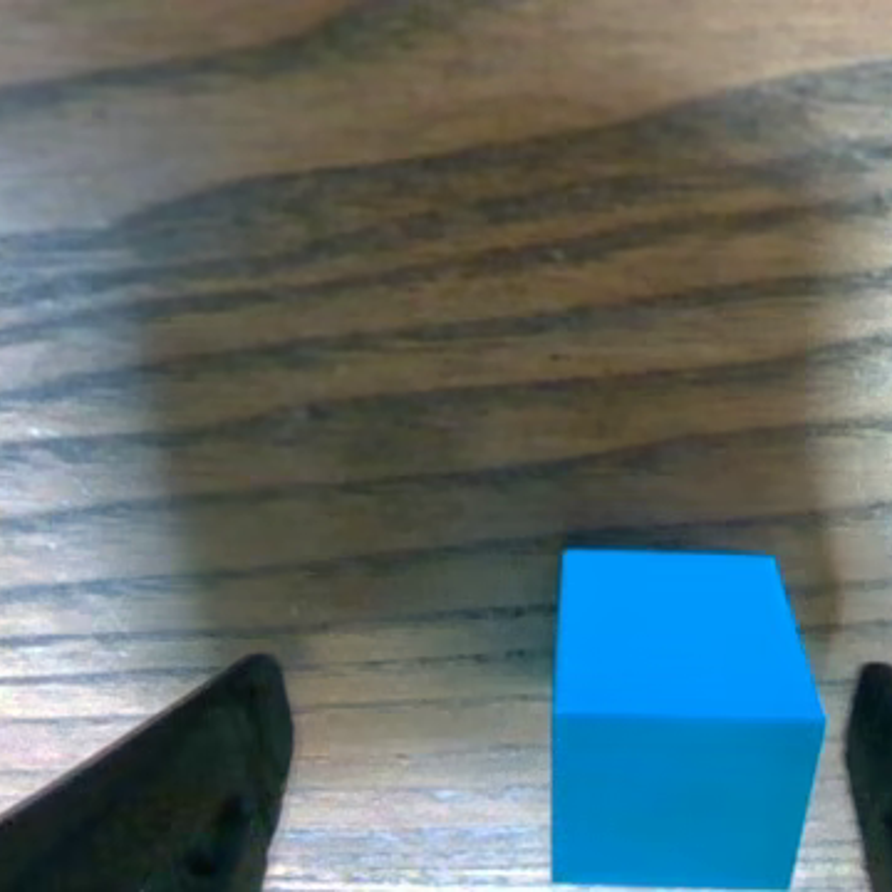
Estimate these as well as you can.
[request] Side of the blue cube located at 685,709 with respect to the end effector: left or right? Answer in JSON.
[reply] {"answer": "right"}
